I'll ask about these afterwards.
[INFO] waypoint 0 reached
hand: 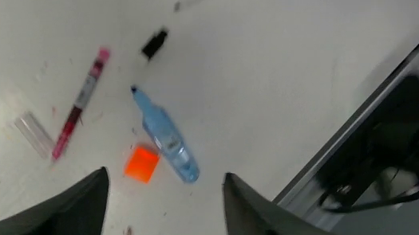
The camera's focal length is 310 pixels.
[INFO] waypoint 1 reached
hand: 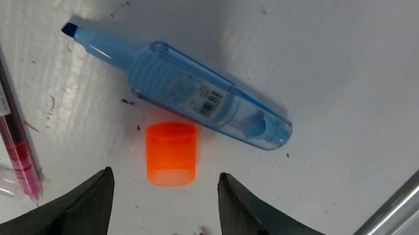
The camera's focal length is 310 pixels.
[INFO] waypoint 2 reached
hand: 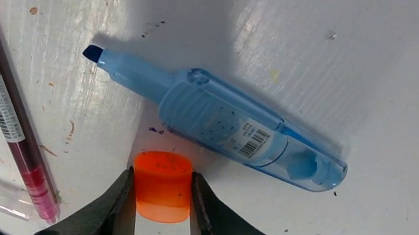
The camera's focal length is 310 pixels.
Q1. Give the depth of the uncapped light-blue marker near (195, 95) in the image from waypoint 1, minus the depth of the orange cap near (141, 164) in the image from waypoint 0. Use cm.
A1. -17.4 centimetres.

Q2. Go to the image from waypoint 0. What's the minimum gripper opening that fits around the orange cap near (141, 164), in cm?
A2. About 2.7 centimetres.

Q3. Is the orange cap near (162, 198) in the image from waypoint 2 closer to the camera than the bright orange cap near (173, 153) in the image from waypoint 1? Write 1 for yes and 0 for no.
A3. 1

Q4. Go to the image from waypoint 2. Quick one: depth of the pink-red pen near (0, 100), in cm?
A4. About 11.9 centimetres.

